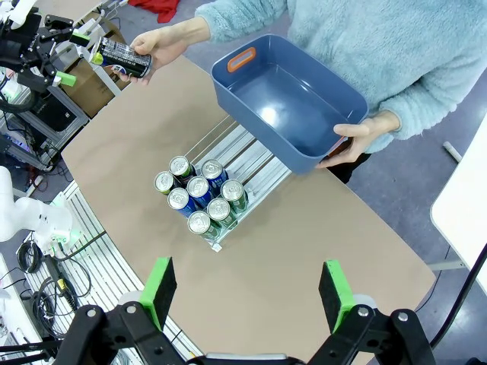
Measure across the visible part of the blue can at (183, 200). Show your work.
Physical size ≈ 4.7 cm
Opposite edges: (173, 208), (189, 196)
Size in the image = √((189 − 173)² + (208 − 196)²) = 20 px
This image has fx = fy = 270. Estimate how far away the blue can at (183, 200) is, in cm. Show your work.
Distance = focal length × physical size / size in the image = 270 × 4.7 / 20 = 63.5 cm
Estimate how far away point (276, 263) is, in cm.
69.1
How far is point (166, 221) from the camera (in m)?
0.76
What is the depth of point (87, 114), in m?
1.89
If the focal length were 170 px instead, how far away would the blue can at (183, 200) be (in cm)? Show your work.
Distance = focal length × physical size / size in the image = 170 × 4.7 / 20 = 40.0 cm
